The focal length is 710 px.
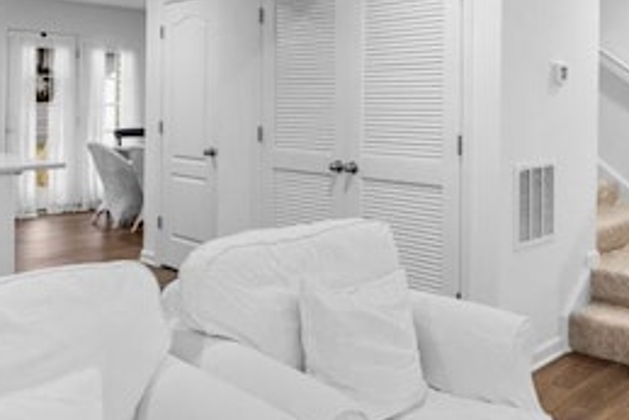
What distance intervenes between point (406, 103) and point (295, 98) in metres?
0.88

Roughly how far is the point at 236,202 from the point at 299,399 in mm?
3197

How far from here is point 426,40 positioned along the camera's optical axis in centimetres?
334

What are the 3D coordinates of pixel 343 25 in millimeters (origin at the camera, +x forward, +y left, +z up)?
(3731, -166, 1012)

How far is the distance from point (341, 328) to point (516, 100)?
1.74m

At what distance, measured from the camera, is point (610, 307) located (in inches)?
148

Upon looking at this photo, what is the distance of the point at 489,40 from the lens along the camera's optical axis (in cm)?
308

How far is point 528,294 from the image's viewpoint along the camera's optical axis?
342 cm

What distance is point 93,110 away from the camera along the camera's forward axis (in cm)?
842

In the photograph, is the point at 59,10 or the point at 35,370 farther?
the point at 59,10

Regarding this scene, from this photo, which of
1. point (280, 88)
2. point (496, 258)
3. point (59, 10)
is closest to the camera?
point (496, 258)

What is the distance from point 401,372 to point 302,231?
49 cm

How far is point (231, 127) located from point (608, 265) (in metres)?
2.46

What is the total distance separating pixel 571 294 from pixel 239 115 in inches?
90.6

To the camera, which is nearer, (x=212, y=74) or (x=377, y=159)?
(x=377, y=159)

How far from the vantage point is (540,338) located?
11.6 feet

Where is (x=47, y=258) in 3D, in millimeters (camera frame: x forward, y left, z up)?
(6098, 2153, -349)

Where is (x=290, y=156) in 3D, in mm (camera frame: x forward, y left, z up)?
(4183, 129, 334)

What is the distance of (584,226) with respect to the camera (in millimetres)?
3789

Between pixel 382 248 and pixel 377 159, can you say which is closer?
pixel 382 248

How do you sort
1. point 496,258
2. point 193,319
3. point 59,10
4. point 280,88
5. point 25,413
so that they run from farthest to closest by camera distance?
point 59,10
point 280,88
point 496,258
point 193,319
point 25,413

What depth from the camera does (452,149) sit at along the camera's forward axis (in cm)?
328

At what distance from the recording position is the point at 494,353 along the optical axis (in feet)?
6.54
